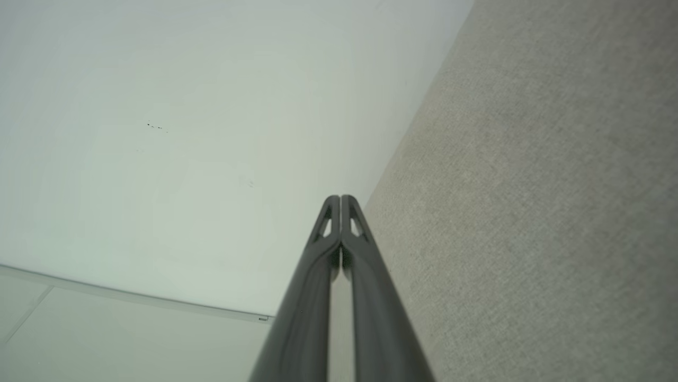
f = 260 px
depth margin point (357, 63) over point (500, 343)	15.2 inches
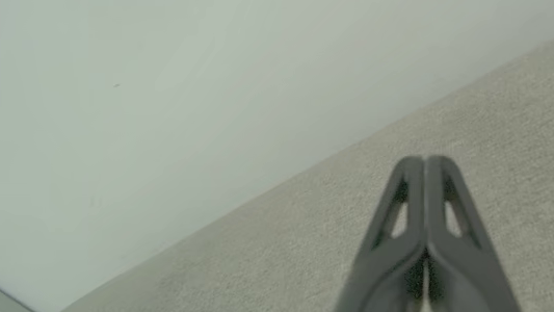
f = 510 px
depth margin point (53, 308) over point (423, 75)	18.8 inches
